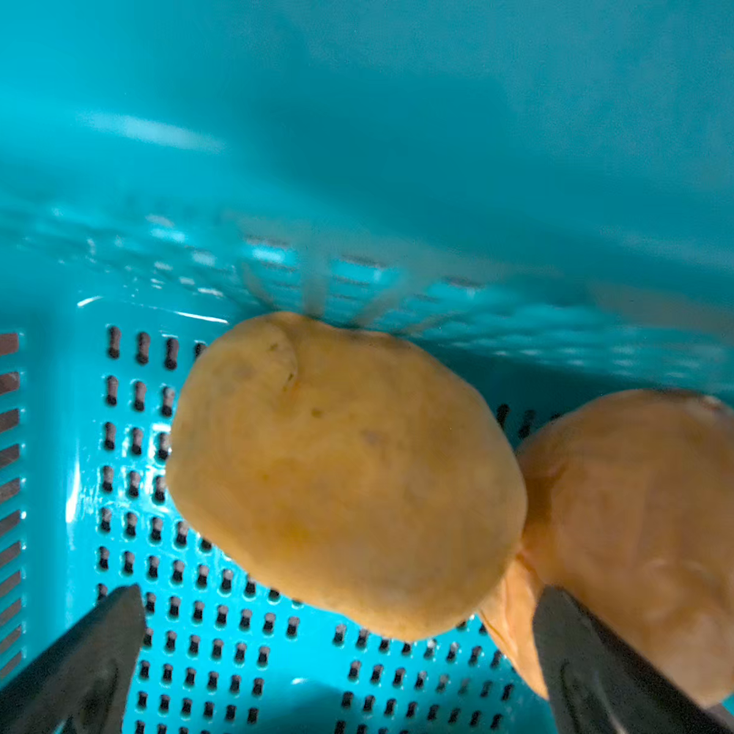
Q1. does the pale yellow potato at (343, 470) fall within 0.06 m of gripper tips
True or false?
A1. True

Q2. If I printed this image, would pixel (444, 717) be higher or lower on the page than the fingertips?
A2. Lower

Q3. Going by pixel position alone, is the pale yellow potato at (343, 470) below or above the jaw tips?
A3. Above

